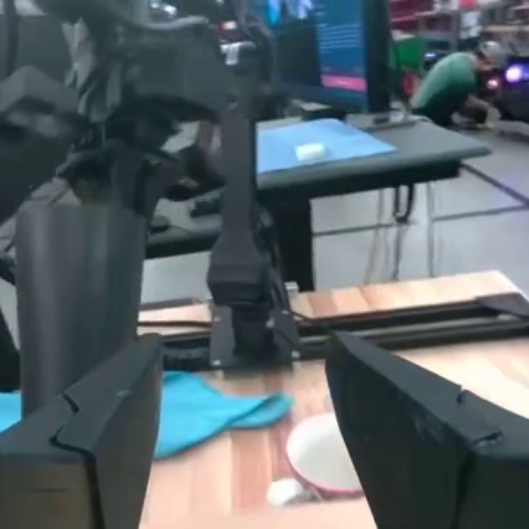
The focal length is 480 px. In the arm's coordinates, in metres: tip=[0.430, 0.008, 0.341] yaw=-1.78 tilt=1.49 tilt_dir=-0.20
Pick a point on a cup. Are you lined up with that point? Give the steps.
Cup: at (81, 296)
Spot straight below the gripper: below the picture
Offset right in the picture ~ -0.083 m
Offset up in the picture ~ 0.146 m
Picture right, in the arm's axes = (cos(yaw), sin(yaw)) = (cos(-1.78), sin(-1.78)) = (-0.208, -0.978)
Picture up, in the arm's axes = (-sin(yaw), cos(yaw)) = (0.978, -0.208)
Move = offset right * picture right + offset up * picture up = -0.083 * (-0.208, -0.978) + 0.146 * (0.978, -0.208) = (0.160, 0.051) m
Goal = tip + move = (0.430, 0.008) + (0.160, 0.051) = (0.590, 0.059) m
Distance to move = sqrt(0.160**2 + 0.051**2) = 0.168 m
Lined up (within 0.02 m)? 0.168 >= 0.02, so no
